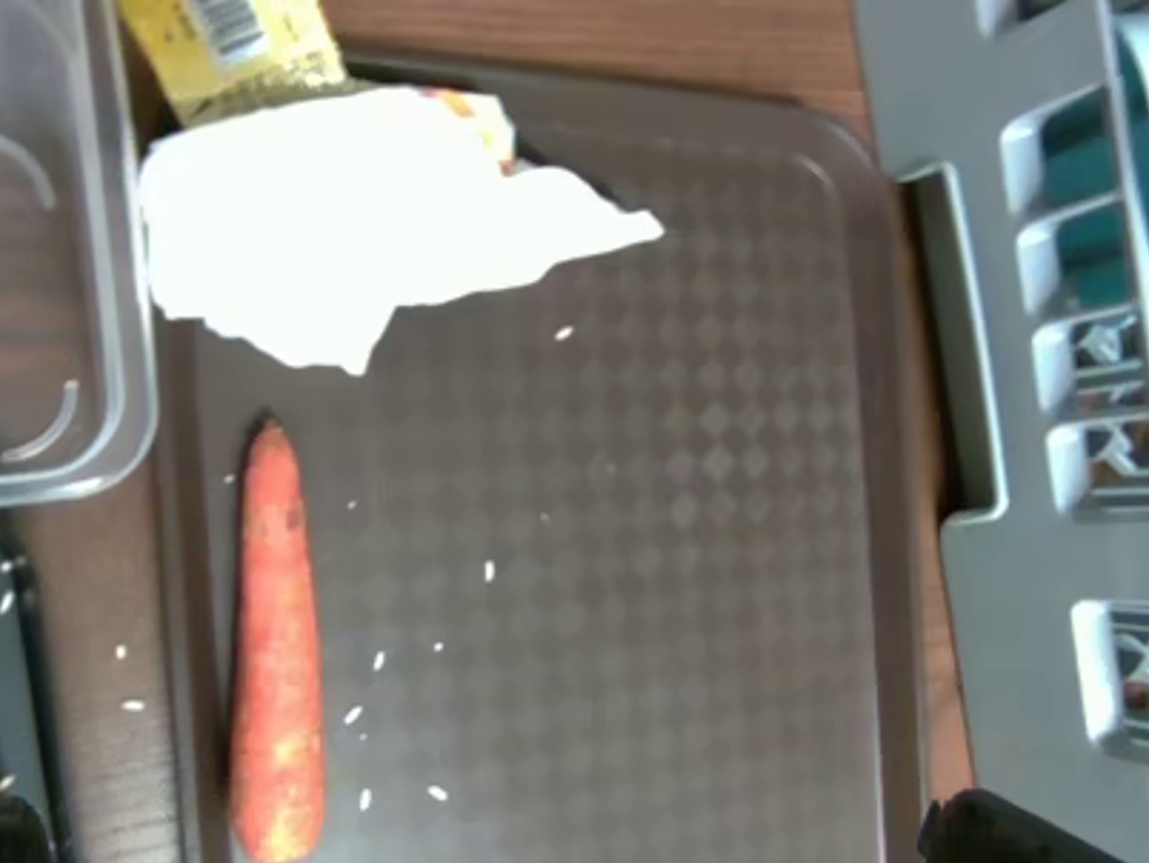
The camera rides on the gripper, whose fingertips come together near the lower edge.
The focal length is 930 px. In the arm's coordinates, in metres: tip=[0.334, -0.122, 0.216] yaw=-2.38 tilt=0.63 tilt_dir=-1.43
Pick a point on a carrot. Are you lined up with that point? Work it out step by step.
Carrot: pixel (275, 747)
Going straight down, the gripper lands at: (229, 648)
Offset right in the picture ≈ 0.012 m
Offset up in the picture ≈ -0.029 m
Picture right, in the arm's axes = (cos(yaw), sin(yaw)) = (cos(-2.38), sin(-2.38)) = (-0.724, -0.690)
Picture up, in the arm's axes = (-sin(yaw), cos(yaw)) = (0.690, -0.724)
Move = offset right · picture right + offset up · picture up = 0.012 · (-0.724, -0.690) + (-0.029) · (0.690, -0.724) = (-0.029, 0.013) m
Target = tip + move = (0.334, -0.122) + (-0.029, 0.013) = (0.305, -0.109) m
Distance to move = √((-0.029)² + 0.013²) = 0.032 m
Lined up (within 0.02 m)? 0.032 ≥ 0.02, so no
